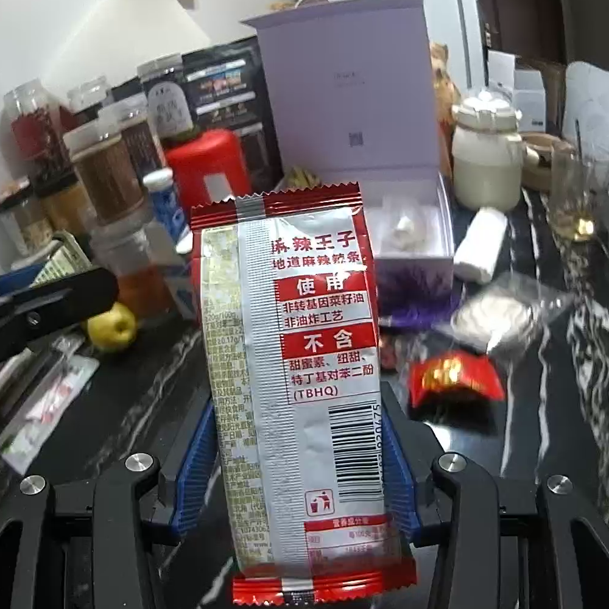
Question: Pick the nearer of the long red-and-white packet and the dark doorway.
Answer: The long red-and-white packet

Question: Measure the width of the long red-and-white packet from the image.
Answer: ~0.05 metres

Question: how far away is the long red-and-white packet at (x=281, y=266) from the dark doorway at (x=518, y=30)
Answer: ~4.08 metres

